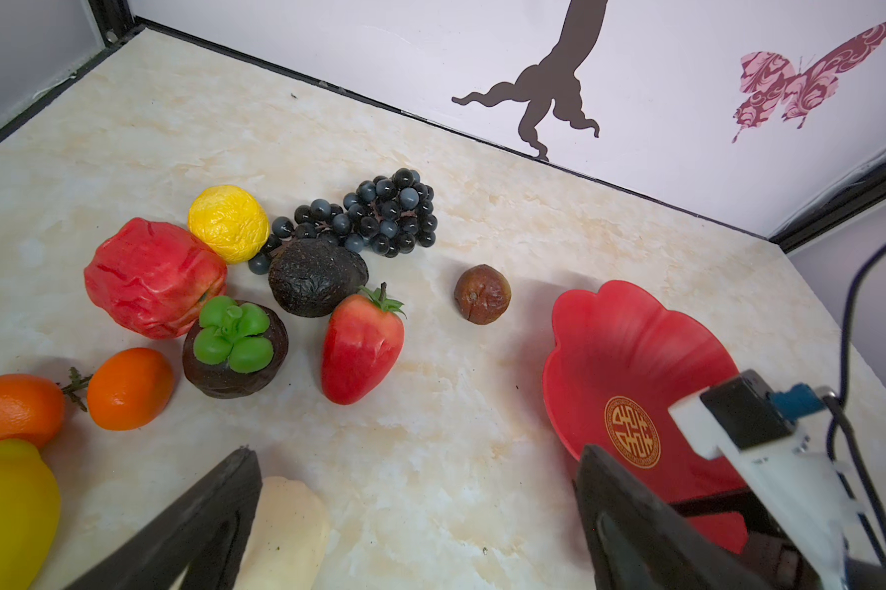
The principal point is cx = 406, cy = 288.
[request] Describe the small lemon's position with the gripper's fingertips as the reference point: three values x, y, z in cm, camera axes x right, y up, z backward.
[reply] (-13.5, 8.8, -14.9)
[request] Find x, y, z, in cm, such that the oranges is at the fingertip point plus (x, y, z) along the camera axes x right, y up, z backward.
[reply] (-15.9, -0.7, -9.1)
[request] Relative to the gripper's fingertips, what are the x, y and z of the apple? Camera axes x right, y up, z backward; units cm.
[reply] (-15.3, 5.1, -10.0)
[request] Locate the cream pear relative to the gripper fingertips. Express the answer as x, y, z in cm on the camera axes x right, y up, z backward.
[reply] (-6.1, -6.5, -6.7)
[request] What translation, in cm, carries the fingertip point onto the mangosteen? Express it along the camera axes: x right, y up, z backward.
[reply] (-10.4, 1.2, -10.0)
[request] Vector, fingertips to the avocado, camera axes x right, y up, z backward, cm.
[reply] (-6.9, 5.1, -14.6)
[request] In cm, what is the displacement from the camera's optical center to the gold emblem? Use the axes x right, y up, z backward.
[reply] (20.3, -13.4, -31.0)
[request] Could you estimate how far the fig is from the gripper's fingertips in each direction? Please give signed x, y, z in cm, where the axes are x right, y up, z backward.
[reply] (6.2, 4.0, -20.2)
